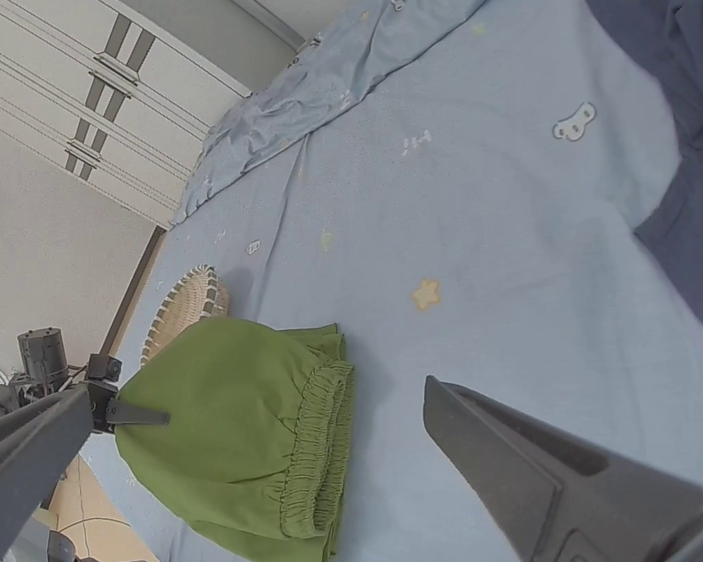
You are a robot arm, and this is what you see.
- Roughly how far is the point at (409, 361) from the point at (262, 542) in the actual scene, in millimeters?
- 223 mm
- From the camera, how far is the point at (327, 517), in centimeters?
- 30.6 cm
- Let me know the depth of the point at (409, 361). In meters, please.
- 0.378 m
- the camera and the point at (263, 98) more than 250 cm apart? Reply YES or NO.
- NO
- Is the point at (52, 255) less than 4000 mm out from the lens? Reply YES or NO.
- YES
